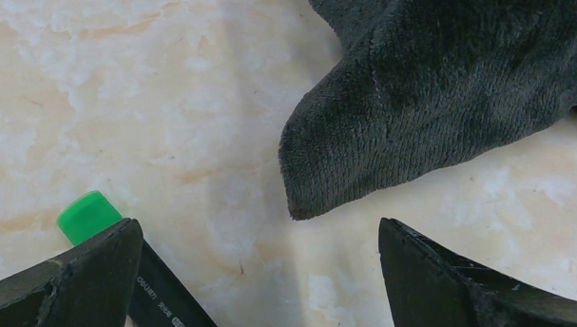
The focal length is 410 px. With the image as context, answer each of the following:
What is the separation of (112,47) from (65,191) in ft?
0.361

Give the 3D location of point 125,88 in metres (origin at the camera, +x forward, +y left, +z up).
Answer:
(0.254, 0.103, 0.047)

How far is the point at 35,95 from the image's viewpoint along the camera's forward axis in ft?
0.811

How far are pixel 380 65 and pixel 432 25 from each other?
0.064ft

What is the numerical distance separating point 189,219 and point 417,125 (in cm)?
12.3

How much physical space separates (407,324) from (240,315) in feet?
0.304

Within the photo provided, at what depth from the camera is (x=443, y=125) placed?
16.3 cm

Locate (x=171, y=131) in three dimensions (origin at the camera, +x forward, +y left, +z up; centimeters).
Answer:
(24.0, 7.0, 1.9)

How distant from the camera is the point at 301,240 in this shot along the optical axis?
0.211 metres

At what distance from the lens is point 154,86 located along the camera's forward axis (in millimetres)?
257

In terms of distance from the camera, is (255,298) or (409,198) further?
(409,198)

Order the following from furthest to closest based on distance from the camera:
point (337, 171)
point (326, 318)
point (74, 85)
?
point (74, 85) > point (326, 318) > point (337, 171)

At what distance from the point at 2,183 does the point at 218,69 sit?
0.144 metres

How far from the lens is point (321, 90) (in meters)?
0.158

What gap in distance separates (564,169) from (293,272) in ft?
0.550

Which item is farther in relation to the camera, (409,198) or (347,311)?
(409,198)

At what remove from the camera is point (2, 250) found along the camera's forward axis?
0.196 m

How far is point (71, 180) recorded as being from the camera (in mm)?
219

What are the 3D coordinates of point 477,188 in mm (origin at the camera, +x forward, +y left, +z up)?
(234, -104, -14)

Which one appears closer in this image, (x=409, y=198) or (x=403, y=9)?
(x=403, y=9)

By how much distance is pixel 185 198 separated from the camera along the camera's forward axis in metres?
0.219

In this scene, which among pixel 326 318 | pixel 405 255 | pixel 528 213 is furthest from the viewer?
pixel 528 213

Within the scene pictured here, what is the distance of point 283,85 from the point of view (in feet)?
0.864
